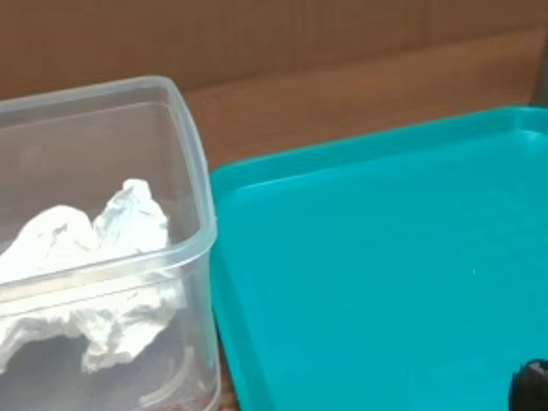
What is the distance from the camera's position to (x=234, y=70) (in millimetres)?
609

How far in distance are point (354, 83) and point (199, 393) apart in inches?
15.16

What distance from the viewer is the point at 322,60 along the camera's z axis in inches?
24.79

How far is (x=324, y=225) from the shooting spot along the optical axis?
1.342ft

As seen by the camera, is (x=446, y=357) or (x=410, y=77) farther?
(x=410, y=77)

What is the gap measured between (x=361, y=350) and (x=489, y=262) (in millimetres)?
102

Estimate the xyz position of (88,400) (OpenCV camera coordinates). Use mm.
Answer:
(-90, 94, 291)

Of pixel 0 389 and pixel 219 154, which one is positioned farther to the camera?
pixel 219 154

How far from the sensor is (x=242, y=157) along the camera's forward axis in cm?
49.7

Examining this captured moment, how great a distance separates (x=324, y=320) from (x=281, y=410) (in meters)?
0.062

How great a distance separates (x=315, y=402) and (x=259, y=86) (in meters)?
0.378

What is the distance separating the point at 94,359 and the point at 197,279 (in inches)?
3.07

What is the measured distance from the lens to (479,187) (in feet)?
1.409

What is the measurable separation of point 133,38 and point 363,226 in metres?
0.305

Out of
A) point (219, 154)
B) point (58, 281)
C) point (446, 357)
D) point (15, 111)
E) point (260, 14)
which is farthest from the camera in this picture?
point (260, 14)

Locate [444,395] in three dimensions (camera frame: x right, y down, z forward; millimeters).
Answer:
(78, 88, 295)

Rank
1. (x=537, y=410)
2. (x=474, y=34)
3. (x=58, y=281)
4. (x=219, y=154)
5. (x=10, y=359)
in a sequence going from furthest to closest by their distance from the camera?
1. (x=474, y=34)
2. (x=219, y=154)
3. (x=10, y=359)
4. (x=58, y=281)
5. (x=537, y=410)

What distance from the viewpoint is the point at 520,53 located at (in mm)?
624

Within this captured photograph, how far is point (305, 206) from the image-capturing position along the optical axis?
429 mm

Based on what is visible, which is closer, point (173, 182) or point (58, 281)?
point (58, 281)

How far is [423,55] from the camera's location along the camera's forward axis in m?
0.640

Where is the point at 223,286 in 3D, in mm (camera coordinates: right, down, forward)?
(-30, 47, 359)

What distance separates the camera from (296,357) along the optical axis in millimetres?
319
